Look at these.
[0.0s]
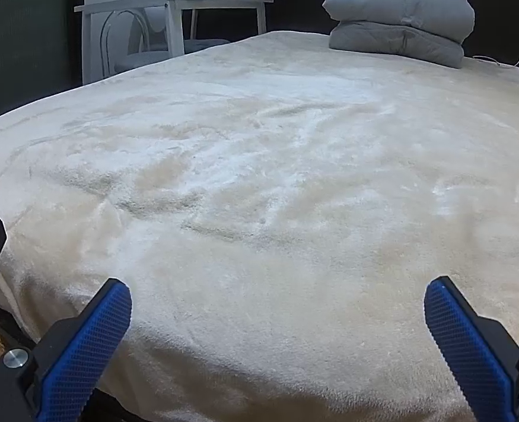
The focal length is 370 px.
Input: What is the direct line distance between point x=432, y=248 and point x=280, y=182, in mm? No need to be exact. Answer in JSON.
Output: {"answer_mm": 163}
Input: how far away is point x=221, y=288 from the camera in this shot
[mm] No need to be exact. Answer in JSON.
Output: {"answer_mm": 272}
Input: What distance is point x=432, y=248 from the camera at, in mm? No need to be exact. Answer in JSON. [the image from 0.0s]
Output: {"answer_mm": 280}
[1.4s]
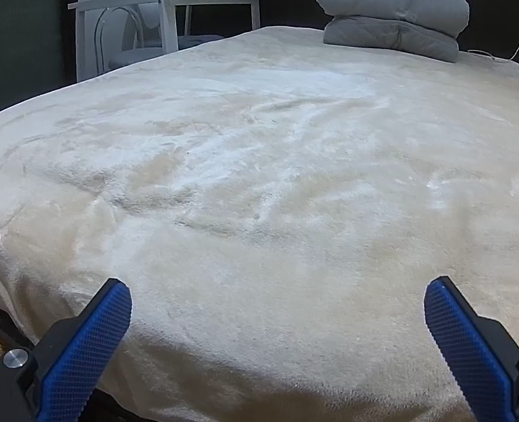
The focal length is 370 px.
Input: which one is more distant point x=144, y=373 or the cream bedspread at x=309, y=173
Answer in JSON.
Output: {"answer": "cream bedspread at x=309, y=173"}
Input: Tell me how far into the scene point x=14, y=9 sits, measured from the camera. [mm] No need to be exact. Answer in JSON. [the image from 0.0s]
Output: {"answer_mm": 1111}
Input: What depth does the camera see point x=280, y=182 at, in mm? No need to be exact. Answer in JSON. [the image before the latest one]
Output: {"answer_mm": 368}
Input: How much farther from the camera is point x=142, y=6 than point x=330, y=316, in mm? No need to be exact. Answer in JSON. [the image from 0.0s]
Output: {"answer_mm": 950}
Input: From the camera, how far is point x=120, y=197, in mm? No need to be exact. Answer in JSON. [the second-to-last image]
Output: {"answer_mm": 352}
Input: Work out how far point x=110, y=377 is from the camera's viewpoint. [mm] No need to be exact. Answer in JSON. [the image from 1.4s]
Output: {"answer_mm": 294}
